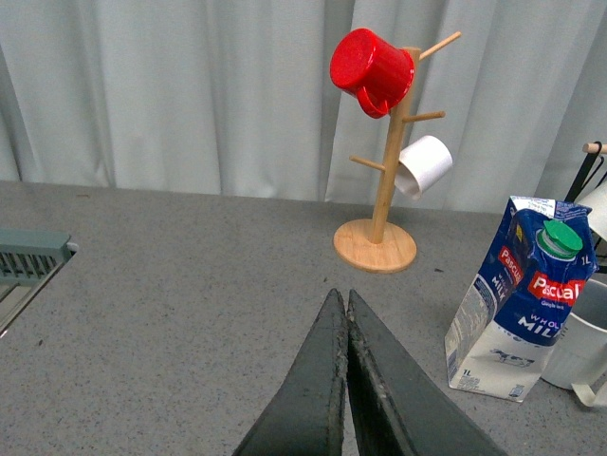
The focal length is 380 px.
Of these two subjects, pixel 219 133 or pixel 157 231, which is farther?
pixel 219 133

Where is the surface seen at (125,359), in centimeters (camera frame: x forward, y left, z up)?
(40.7, 19.2, -13.5)

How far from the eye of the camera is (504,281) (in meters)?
0.34

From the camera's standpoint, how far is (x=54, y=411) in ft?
1.16

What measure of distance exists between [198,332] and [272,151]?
1.156ft

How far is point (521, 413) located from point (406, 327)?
145mm

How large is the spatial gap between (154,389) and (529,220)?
38.3 centimetres

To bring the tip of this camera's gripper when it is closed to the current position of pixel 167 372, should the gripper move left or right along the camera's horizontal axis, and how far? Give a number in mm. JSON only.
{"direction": "left", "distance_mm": 153}

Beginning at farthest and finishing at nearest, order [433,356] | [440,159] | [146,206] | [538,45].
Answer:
[146,206] > [538,45] > [440,159] > [433,356]

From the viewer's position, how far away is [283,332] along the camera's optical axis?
17.72 inches

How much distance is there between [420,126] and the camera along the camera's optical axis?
2.032ft

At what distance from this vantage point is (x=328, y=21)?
0.57 meters

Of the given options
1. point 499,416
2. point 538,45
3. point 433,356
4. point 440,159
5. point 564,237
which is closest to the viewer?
point 564,237

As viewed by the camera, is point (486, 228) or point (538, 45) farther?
point (486, 228)

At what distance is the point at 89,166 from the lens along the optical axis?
703mm

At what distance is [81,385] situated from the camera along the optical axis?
37.9 cm

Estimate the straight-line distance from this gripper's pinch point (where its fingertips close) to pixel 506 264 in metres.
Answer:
0.29

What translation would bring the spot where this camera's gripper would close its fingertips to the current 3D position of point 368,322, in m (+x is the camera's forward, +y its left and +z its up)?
(-0.018, -0.004, -0.001)

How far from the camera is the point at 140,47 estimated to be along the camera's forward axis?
23.06 inches

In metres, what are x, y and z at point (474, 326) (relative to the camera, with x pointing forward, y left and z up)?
(0.379, -0.173, -0.092)

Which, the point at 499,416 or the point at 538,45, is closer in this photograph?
the point at 499,416

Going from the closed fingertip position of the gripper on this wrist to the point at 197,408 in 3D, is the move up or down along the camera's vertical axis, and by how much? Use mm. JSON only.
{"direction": "down", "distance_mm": 150}

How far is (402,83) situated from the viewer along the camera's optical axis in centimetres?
41.7

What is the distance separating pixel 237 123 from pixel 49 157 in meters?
0.36

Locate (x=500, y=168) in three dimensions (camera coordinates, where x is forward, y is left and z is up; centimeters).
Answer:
(66.8, -35.0, 11.6)

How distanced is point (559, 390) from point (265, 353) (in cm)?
32.2

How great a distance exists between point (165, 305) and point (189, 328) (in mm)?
53
